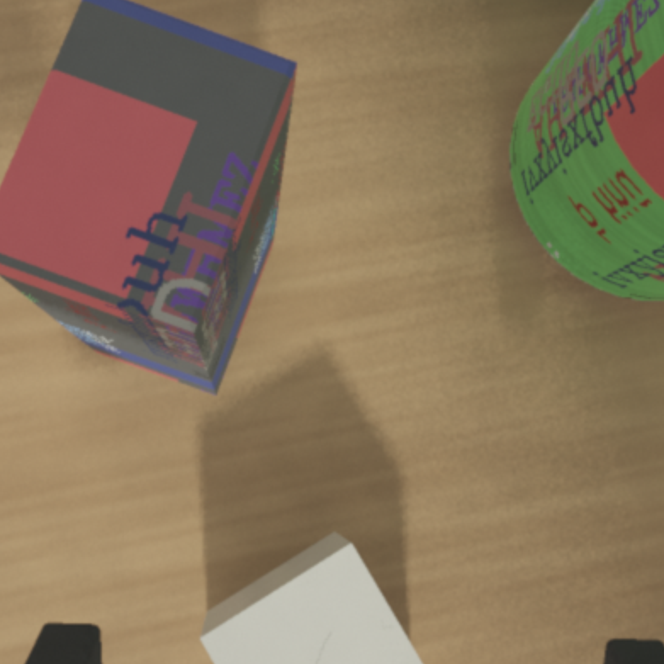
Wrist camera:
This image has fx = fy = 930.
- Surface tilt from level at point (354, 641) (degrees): 0°
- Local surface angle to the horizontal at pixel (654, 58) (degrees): 90°
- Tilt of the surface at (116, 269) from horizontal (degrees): 0°
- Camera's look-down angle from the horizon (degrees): 80°
